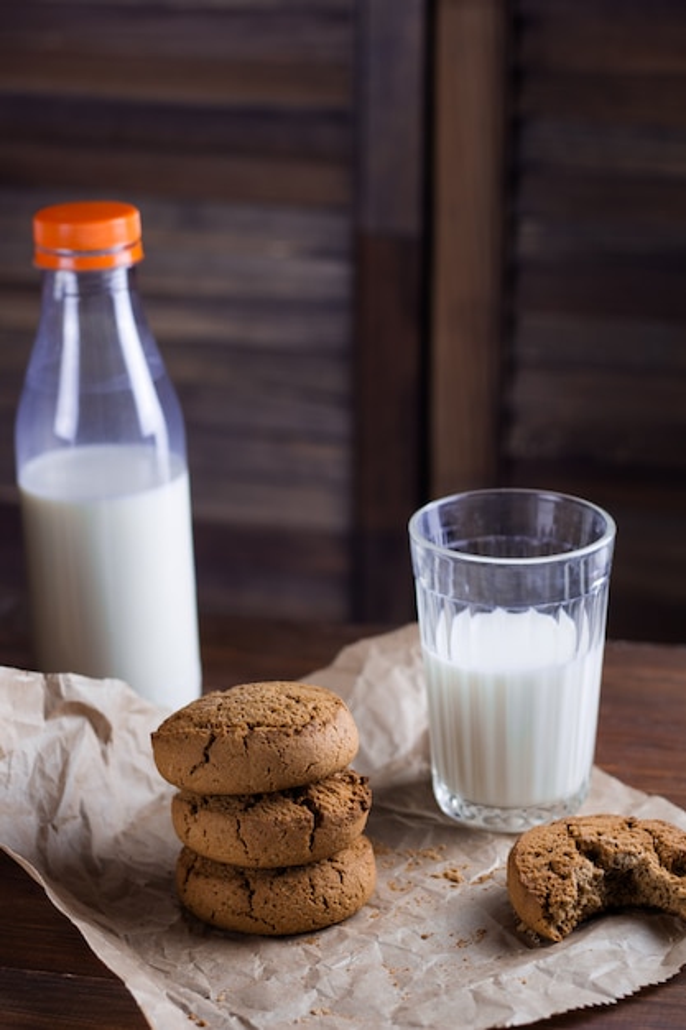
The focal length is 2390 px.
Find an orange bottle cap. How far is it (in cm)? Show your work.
Position in the image: (88, 236)
Opposite edges: (33, 239), (140, 232)
Size in pixels = sqrt((140 - 33)^2 + (239 - 232)^2) = 107 px
Physical size ≈ 3.9 cm
Distance = focal length * physical size / size in pixels = 2390 * 3.9 / 107 = 87.1 cm
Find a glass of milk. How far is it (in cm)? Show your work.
Position in the image: (512, 650)
Opposite edges: (512, 489), (512, 831)
Size in pixels = 831 - 489 = 342 px
Physical size ≈ 12.2 cm
Distance = focal length * physical size / size in pixels = 2390 * 12.2 / 342 = 85.3 cm
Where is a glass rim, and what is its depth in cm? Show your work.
Position in the image: (512, 561)
Opposite edges: (408, 527), (616, 528)
Size in pixels = sqrt((616 - 408)^2 + (528 - 527)^2) = 208 px
Physical size ≈ 7.3 cm
Distance = focal length * physical size / size in pixels = 2390 * 7.3 / 208 = 83.9 cm
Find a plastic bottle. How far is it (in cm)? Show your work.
Position in the image: (104, 468)
Opposite edges: (79, 206), (148, 700)
Size in pixels = sqrt((148 - 79)^2 + (700 - 206)^2) = 499 px
Physical size ≈ 18.9 cm
Distance = focal length * physical size / size in pixels = 2390 * 18.9 / 499 = 90.5 cm
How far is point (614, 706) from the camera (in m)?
0.933
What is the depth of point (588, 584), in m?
0.846
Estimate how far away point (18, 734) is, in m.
0.842
